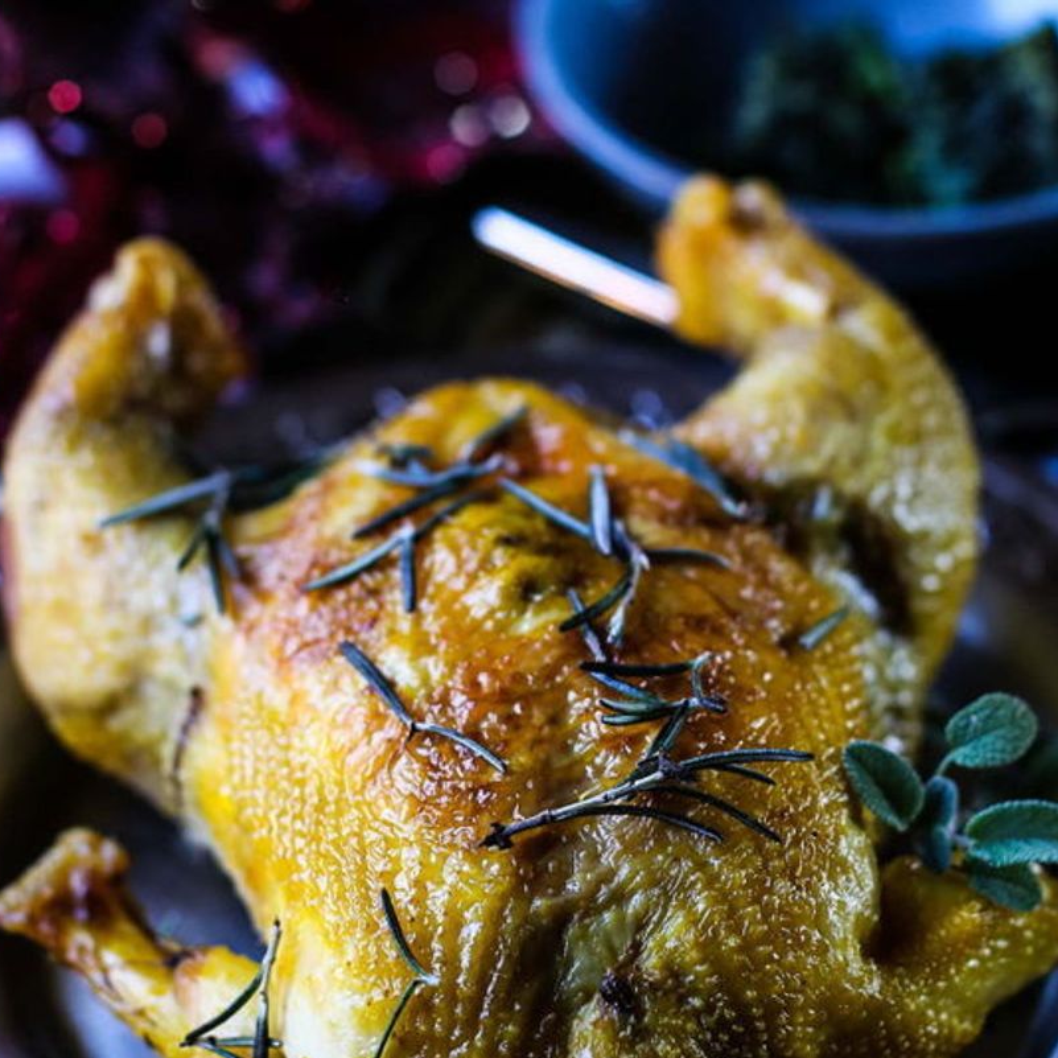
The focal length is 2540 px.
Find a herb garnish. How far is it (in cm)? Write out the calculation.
Location: (658, 758)
Edges: (484, 838), (805, 753)
Span in the image = √((805 − 484)² + (838 − 753)²) = 332 px
Real span ≈ 5.8 cm
Distance = focal length × real span / span in the image = 2540 × 5.8 / 332 = 44.4 cm
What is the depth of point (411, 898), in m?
0.44
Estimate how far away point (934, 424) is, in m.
0.55
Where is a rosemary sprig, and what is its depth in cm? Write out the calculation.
Location: (649, 785)
Edges: (481, 842), (807, 758)
Span in the image = √((807 − 481)² + (842 − 758)²) = 337 px
Real span ≈ 5.8 cm
Distance = focal length × real span / span in the image = 2540 × 5.8 / 337 = 43.7 cm
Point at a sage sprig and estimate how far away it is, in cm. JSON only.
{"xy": [989, 827], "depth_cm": 47.0}
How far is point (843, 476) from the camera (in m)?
0.53
